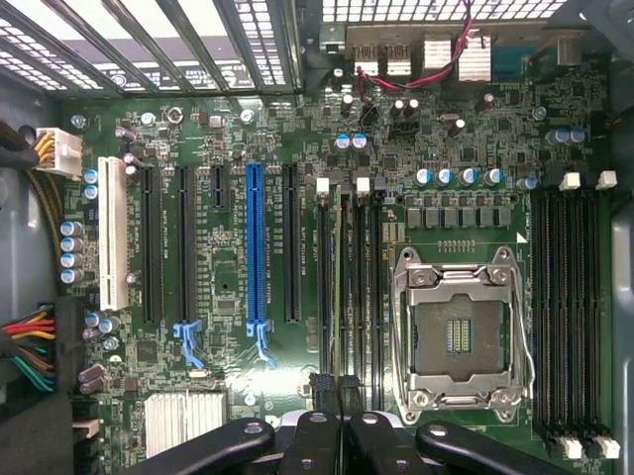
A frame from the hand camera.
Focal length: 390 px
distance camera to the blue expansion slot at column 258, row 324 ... 22.3 cm
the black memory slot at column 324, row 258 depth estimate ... 23.1 cm
